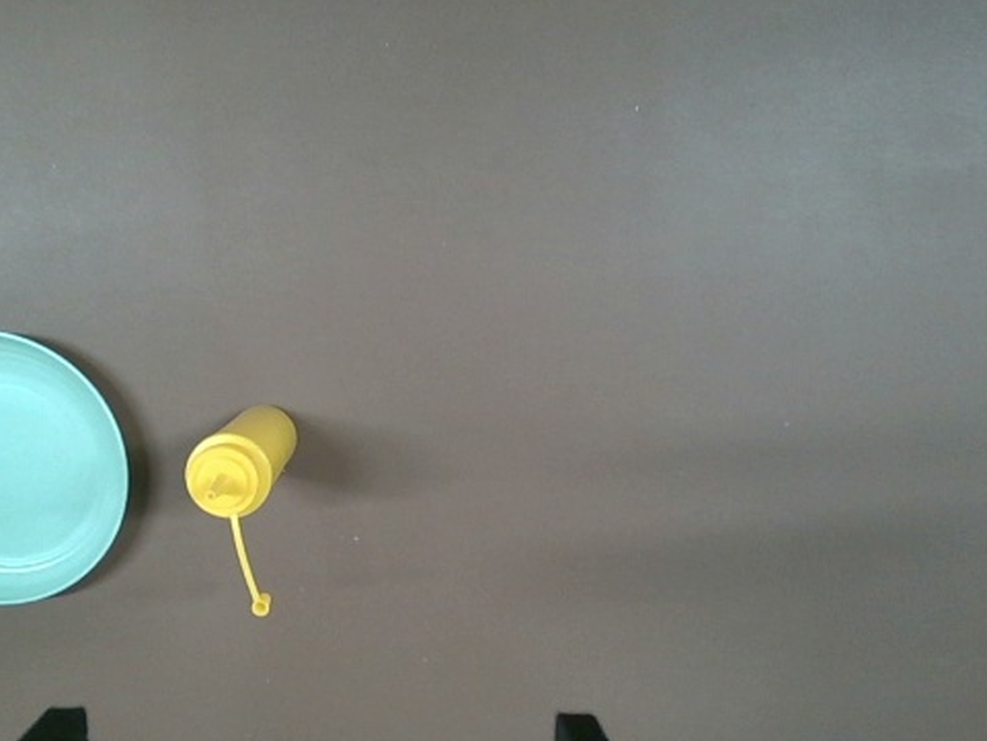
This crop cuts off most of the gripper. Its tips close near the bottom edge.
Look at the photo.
**For the fingertips to meet the mustard bottle seen at 237,460, what sideways, vertical and forward/back shift is required in inches?**
2 inches to the left, 1 inch up, 10 inches forward

